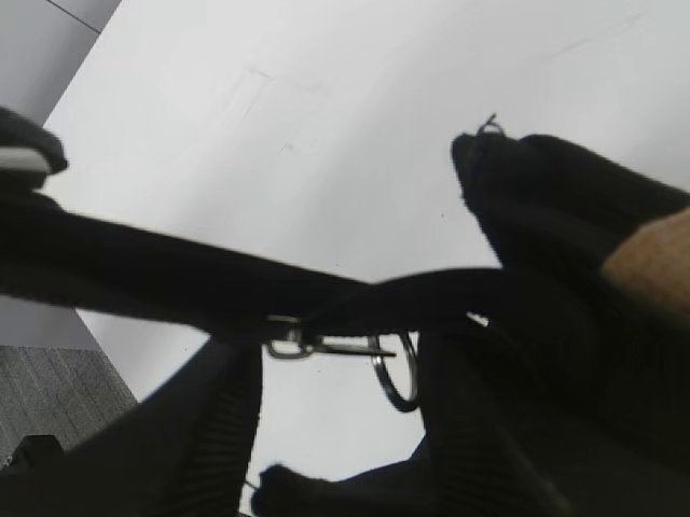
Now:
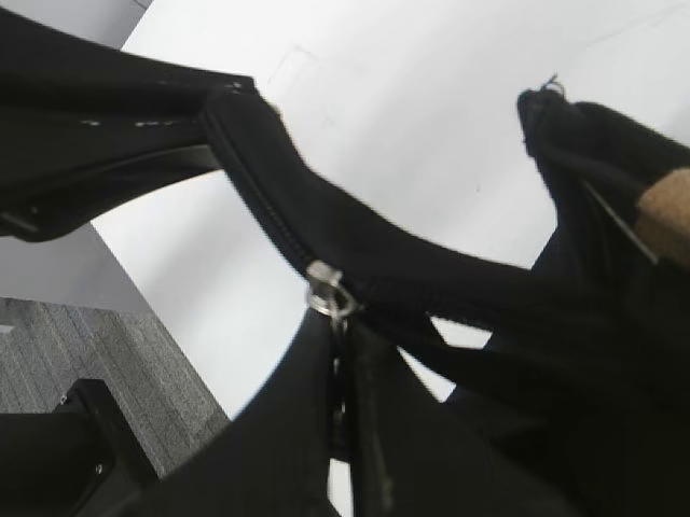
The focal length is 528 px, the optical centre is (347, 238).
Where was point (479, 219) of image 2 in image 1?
[448, 247]
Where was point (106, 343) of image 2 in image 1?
[83, 379]
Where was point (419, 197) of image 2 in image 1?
[384, 225]
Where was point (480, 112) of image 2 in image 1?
[444, 133]
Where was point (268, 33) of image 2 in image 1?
[223, 57]
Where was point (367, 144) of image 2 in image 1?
[327, 170]
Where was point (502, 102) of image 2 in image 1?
[467, 122]
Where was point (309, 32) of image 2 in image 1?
[265, 54]
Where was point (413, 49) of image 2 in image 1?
[372, 68]
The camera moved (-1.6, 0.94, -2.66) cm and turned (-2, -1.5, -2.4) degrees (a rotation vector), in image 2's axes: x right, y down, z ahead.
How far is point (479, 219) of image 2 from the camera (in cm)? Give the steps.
Match in image 1: (448, 247)
Lens distortion: small
With the camera's turn undone = (448, 247) rotated by (2, 1.5, 2.4) degrees = (462, 233)
Parallax in x = 462 − 479 = -17 px
Pixels from centre = 462 − 347 = 115 px
Depth = (focal length × move right − pixels from centre × move ahead) ÷ parallax = (528 × (-1.6) − 115 × (-2.66)) ÷ (-17) = (-844.8 − (-305.9)) ÷ (-17) = -538.9 ÷ (-17) = 31.7 cm
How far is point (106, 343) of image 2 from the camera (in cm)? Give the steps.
Match in image 1: (83, 379)
Lens distortion: small
With the camera's turn undone = (83, 379) rotated by (2, 1.5, 2.4) degrees = (97, 347)
Parallax in x = 97 − 106 = -9 px, too small to triangulate
Estimated depth ≈ 174.0 cm
